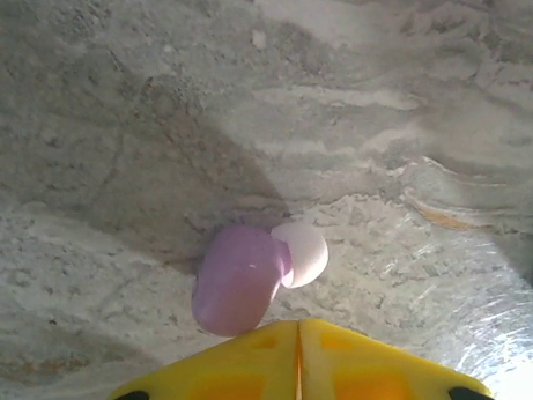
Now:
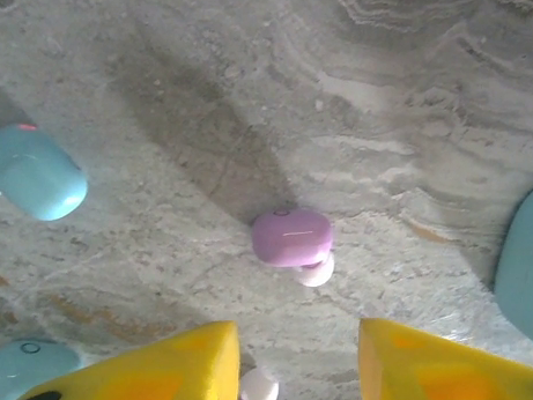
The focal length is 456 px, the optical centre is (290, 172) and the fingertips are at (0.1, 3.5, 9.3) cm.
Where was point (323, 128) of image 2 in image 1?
[270, 76]
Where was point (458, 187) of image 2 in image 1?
[488, 154]
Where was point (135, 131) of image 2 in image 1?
out of view
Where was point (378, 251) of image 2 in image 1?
[372, 248]
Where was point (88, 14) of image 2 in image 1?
out of view
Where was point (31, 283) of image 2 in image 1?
out of view
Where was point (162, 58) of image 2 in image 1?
out of view
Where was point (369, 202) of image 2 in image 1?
[353, 182]
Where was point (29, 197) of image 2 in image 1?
out of view
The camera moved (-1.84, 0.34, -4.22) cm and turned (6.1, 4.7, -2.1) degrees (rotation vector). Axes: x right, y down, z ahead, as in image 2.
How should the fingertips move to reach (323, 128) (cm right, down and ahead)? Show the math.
Same point in image 1: (270, 76)
Lens distortion: small
With the camera's turn undone = (270, 76) rotated by (-6.1, -4.7, 2.1) degrees = (236, 124)
Parallax in x = 236 − 323 = -87 px
Pixels from centre = 236 − 290 = -54 px
Depth = (focal length × move right − pixels from centre × move ahead) ÷ parallax = (456 × (-1.84) − (-54) × (-4.22)) ÷ (-87) = (-839.04 − 227.88) ÷ (-87) = -1066.92 ÷ (-87) = 12.3 cm
Right of the camera = (x − centre x) × depth ÷ focal length = (323 − 290) × 12.3 ÷ 456 = 0.9 cm
Down from the camera = (y − centre y) × depth ÷ focal length = (128 − 172) × 12.3 ÷ 456 = -1.2 cm
Offset = (right, down, depth) − fingertips = (0.9, -1.2, 12.3) − (0.1, 3.5, 9.3) = (0.8, -4.7, 3.0) cm
If I closed now, would that point be between the fingertips? no
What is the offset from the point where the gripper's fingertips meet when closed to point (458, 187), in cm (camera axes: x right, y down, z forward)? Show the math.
Same point in image 1: (488, 154)
Lens distortion: small
With the camera's turn undone = (488, 154) rotated by (-6.1, -4.7, 2.1) degrees = (445, 209)
Parallax in y = 209 − 187 = 22 px
Pixels from centre = 209 − 172 = 37 px
Depth = (focal length × move down − pixels from centre × move ahead) ÷ parallax = (456 × 0.34 − 37 × (-4.22)) ÷ 22 = (155.04 − (-156.14)) ÷ 22 = 311.18 ÷ 22 = 14.1 cm
Right of the camera = (x − centre x) × depth ÷ focal length = (458 − 290) × 14.1 ÷ 456 = 5.2 cm
Down from the camera = (y − centre y) × depth ÷ focal length = (187 − 172) × 14.1 ÷ 456 = 0.5 cm
Offset = (right, down, depth) − fingertips = (5.2, 0.5, 14.1) − (0.1, 3.5, 9.3) = (5.1, -3.0, 4.8) cm
If I closed now, would that point be between the fingertips? no
